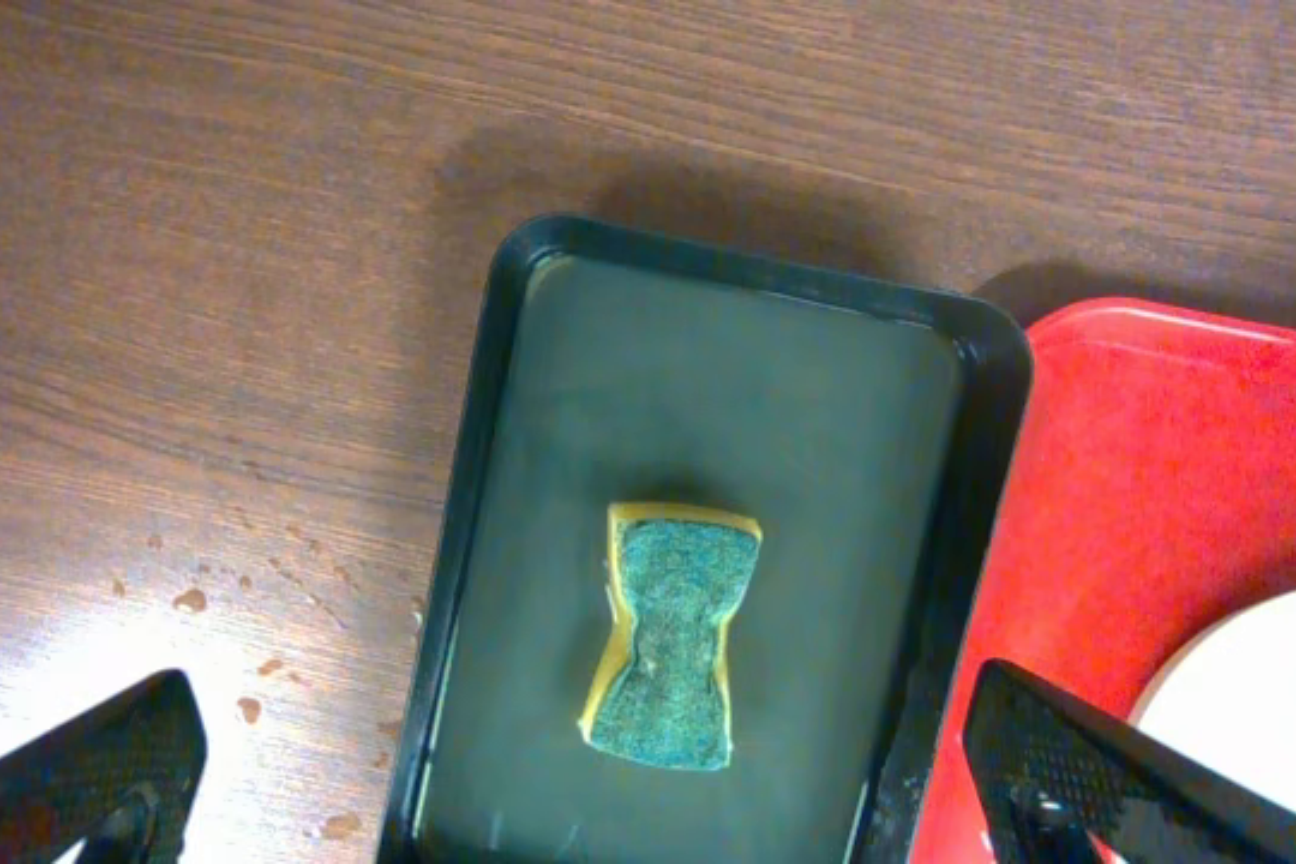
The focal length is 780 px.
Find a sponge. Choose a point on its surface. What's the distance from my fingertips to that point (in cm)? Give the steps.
Where the fingertips would meet: at (583, 709), depth ≈ 9.5 cm
Sponge: at (654, 721), depth ≈ 28.7 cm
Ahead = object depth − fingertip depth = 28.7 − 9.5 = 19.2 cm
Right of the fingertips ≈ 2.4 cm
Down from the fingertips ≈ 7.2 cm
Total distance = √(ahead² + right² + down²) = √(19.2² + 2.4² + 7.2²) = 20.6 cm
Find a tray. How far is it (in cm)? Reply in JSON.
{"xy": [709, 375], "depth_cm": 30.5}
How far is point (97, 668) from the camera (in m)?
0.326
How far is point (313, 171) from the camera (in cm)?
31.2
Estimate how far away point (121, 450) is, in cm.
32.1
